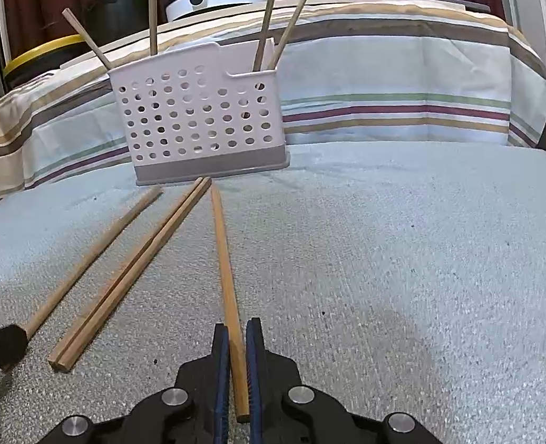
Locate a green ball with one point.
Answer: not in frame
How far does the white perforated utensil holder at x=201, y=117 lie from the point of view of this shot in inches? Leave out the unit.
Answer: 12.7
